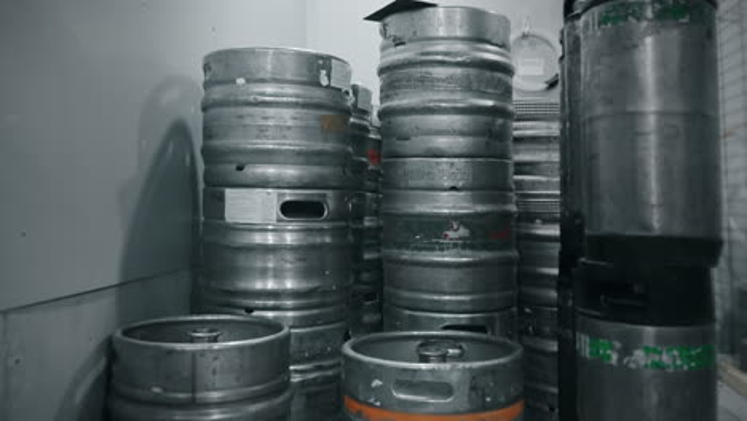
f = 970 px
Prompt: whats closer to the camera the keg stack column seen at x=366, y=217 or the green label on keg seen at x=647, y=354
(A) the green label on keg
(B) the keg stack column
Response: A

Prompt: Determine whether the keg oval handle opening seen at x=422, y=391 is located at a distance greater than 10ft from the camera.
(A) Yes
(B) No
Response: B

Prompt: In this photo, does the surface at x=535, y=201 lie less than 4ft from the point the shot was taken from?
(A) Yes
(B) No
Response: B

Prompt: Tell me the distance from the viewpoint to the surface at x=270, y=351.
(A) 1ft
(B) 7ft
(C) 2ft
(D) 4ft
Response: B

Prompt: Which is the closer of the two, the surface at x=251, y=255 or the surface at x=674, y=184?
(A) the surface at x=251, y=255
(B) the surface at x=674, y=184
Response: B

